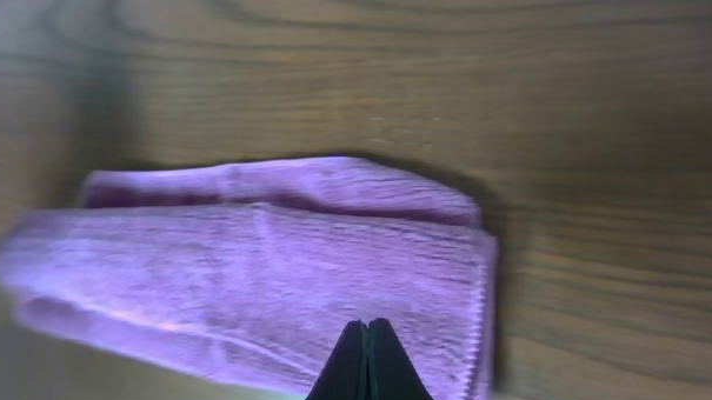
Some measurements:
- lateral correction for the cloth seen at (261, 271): left
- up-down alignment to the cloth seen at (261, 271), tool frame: 4 cm down
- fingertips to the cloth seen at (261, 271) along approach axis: 9 cm
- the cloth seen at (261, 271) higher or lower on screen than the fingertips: higher
